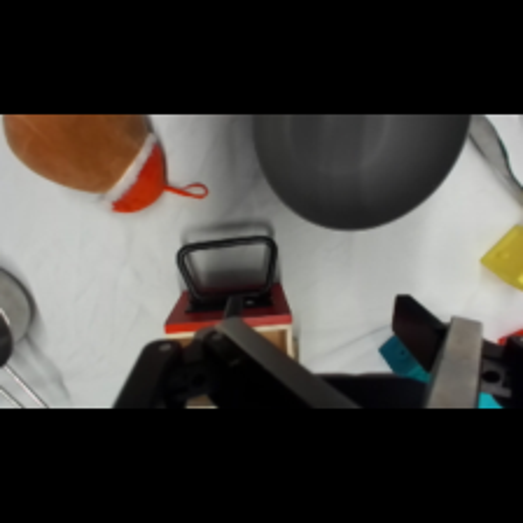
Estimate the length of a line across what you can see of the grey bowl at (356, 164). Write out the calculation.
Physical size ≈ 15.9 cm
Edge pixels: (265, 172), (447, 172)
Size in the image = 447 - 265 = 182 px
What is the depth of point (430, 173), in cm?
25.4
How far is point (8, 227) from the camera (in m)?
0.302
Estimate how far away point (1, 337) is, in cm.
29.6
